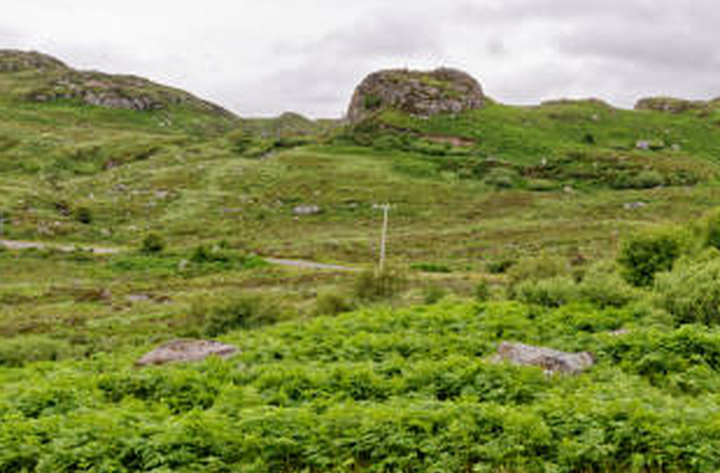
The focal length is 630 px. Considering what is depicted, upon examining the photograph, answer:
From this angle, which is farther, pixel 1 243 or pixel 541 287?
pixel 1 243

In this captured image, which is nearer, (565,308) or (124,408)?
(124,408)

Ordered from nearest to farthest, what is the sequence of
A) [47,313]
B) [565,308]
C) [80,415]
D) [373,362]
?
[80,415] < [373,362] < [565,308] < [47,313]

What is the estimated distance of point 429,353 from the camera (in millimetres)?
16043

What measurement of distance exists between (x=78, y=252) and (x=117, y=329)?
40333mm

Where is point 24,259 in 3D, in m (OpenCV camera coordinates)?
(-33.82, 2.89, 74.35)

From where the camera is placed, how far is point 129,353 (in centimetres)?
2368

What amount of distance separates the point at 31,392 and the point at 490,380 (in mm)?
9505

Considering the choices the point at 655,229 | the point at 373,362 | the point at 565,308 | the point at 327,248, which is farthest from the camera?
the point at 327,248

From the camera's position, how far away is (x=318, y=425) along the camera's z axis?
10.8 metres

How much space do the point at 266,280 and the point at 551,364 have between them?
151ft

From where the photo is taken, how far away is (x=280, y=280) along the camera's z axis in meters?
57.6

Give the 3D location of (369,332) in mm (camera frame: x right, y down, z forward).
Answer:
(399, 2937, 19167)

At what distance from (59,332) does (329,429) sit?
32303mm

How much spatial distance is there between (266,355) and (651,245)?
1886 centimetres

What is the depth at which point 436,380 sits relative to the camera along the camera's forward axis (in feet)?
42.8

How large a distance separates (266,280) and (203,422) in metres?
47.2

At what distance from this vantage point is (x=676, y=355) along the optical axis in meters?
13.0

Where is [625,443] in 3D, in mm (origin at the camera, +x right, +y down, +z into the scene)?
(4167, 3278, 9082)

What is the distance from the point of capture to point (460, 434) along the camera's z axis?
9.84 metres

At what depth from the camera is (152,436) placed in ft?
36.6

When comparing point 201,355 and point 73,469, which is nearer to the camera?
point 73,469

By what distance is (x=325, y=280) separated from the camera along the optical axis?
183 ft
